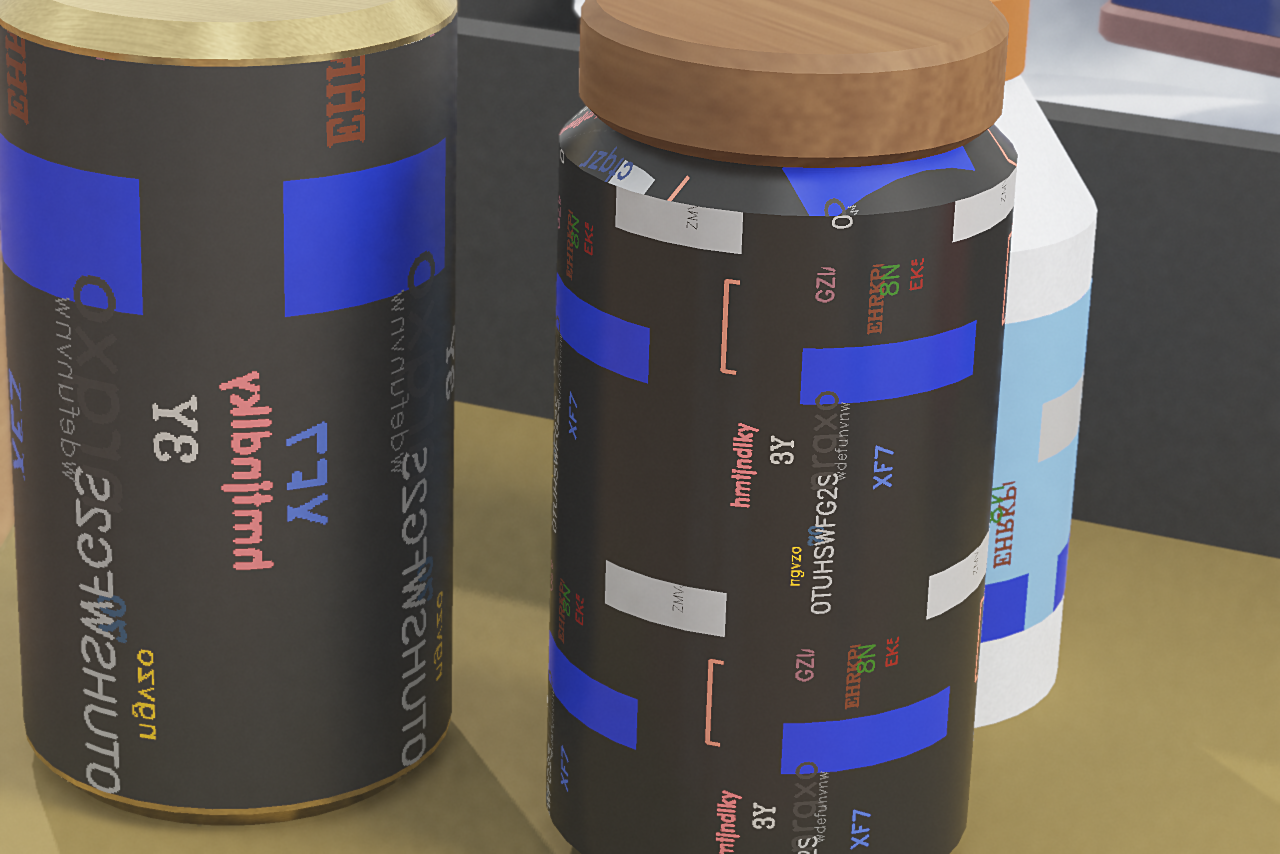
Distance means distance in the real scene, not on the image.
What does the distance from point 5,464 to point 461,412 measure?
1845 mm

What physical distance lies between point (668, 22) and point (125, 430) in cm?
9.8

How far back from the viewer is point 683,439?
0.423 m

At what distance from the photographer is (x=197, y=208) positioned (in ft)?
1.424

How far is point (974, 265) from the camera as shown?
0.422 meters

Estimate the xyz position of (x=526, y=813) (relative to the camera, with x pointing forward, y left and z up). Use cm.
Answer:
(48.0, 1.7, -5.8)

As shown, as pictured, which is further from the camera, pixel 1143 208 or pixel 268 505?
pixel 1143 208

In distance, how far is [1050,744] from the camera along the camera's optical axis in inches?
19.93

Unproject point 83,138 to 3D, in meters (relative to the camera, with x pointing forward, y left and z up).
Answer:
(0.435, 0.076, 0.039)

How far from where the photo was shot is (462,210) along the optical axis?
621mm

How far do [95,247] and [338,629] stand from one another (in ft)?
0.219

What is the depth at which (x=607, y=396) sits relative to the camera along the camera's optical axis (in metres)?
0.429

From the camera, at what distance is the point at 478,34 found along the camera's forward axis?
0.608 metres

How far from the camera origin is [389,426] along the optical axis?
1.503 ft

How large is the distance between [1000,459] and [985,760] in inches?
1.87

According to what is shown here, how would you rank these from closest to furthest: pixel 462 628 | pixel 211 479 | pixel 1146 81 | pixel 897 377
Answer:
pixel 897 377
pixel 211 479
pixel 462 628
pixel 1146 81

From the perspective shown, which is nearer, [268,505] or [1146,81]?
[268,505]
